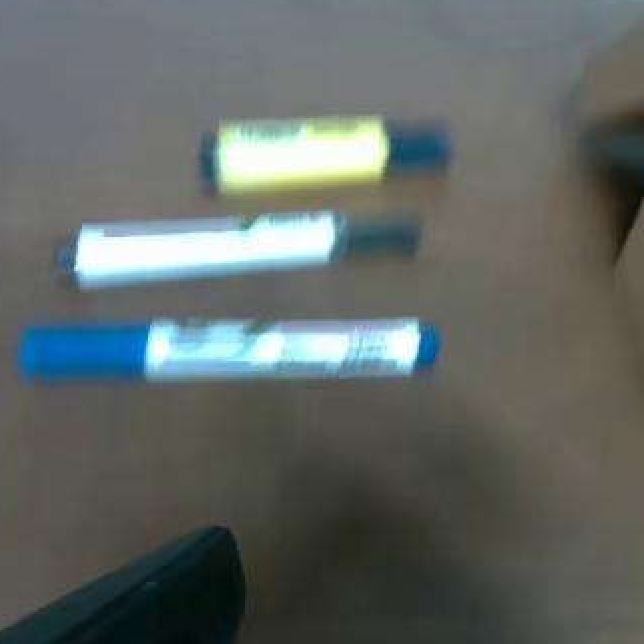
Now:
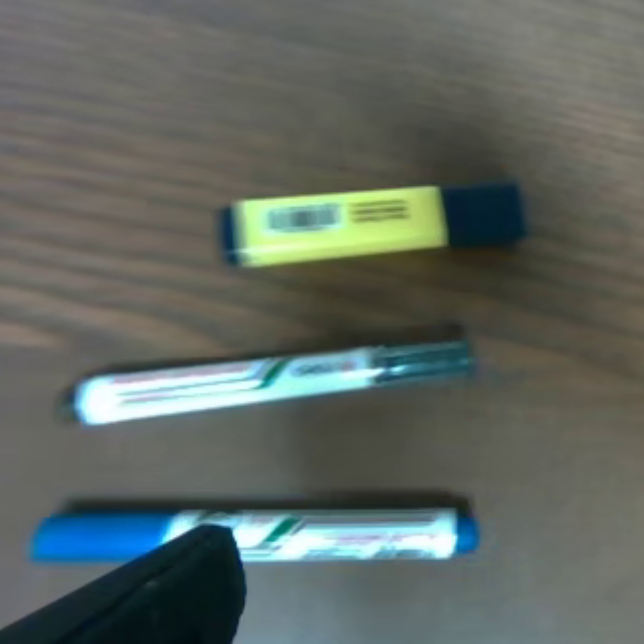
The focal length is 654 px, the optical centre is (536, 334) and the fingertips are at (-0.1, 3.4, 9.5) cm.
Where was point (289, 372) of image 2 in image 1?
[265, 220]
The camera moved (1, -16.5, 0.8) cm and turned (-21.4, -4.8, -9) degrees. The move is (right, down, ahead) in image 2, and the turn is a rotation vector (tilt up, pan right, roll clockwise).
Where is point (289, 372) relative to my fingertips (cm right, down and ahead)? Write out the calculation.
In image 1: (265, 220)
Lens distortion: small
Without the rotation = (265, 220) rotated by (21.4, 4.8, 9) degrees = (334, -99)
Shift in y = -99 - 372 = -471 px
Pixels from centre = -99 - 334 = -433 px
Depth = (focal length * move down - pixels from centre * move ahead) / shift = (654 * (-16.5) - (-433) * 0.8) / (-471) = (-10791 - (-346.4)) / (-471) = -10444.6 / (-471) = 22.2 cm
Right of the camera = (x - centre x) * depth / focal length = (289 - 536) * 22.2 / 654 = -8.4 cm
Down from the camera = (y - centre y) * depth / focal length = (372 - 334) * 22.2 / 654 = 1.3 cm
From the fingertips = (right, down, depth) - fingertips = (-8.4, 1.3, 22.2) - (-0.1, 3.4, 9.5) = (-8.3, -2.1, 12.7) cm
Between the fingers? no
